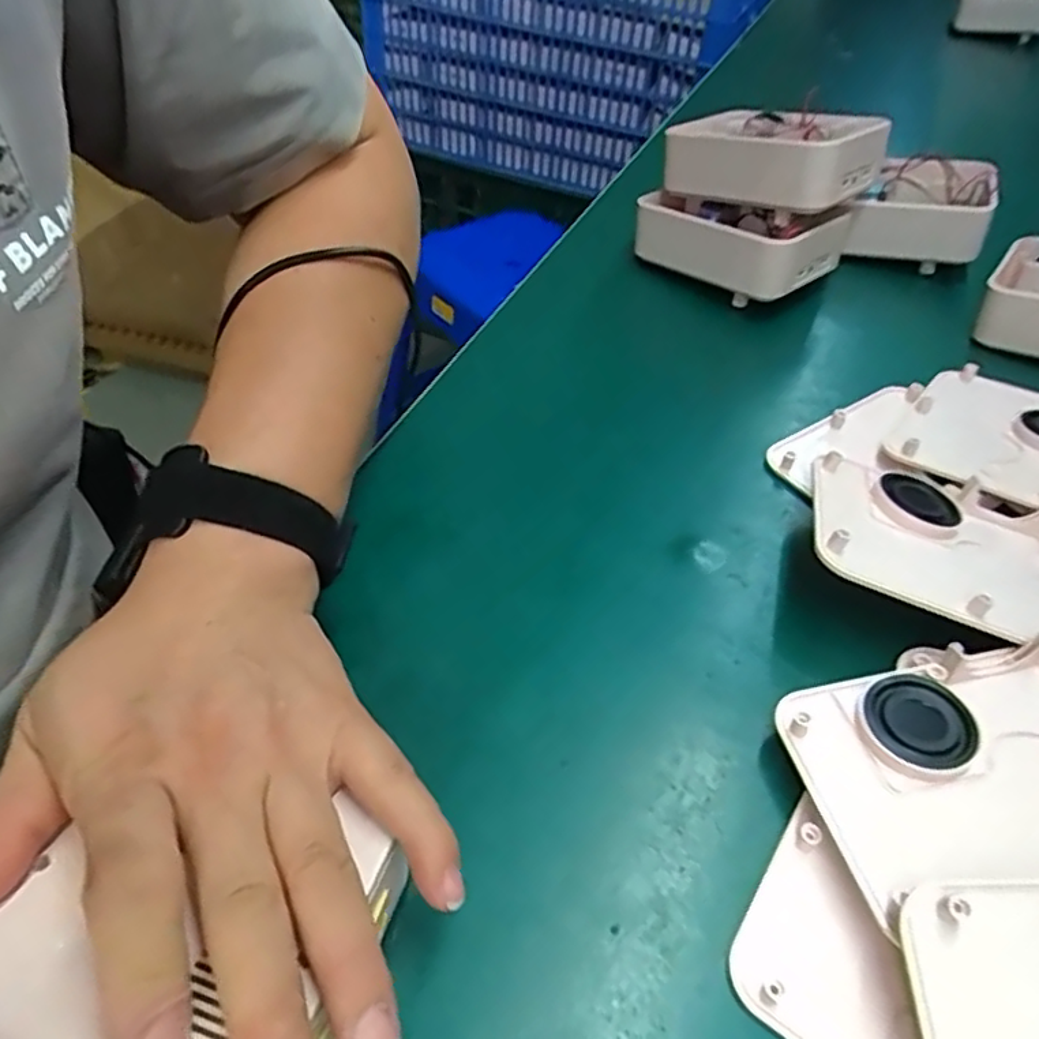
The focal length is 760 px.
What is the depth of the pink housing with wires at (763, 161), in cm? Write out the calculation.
Opposite edges: (664, 155), (882, 165)
Real span ≈ 15.1 cm
Span in the image = sqrt((882 - 664)^2 + (165 - 155)^2) = 218 px
Distance = focal length * real span / span in the image = 760 * 15.1 / 218 = 52.6 cm
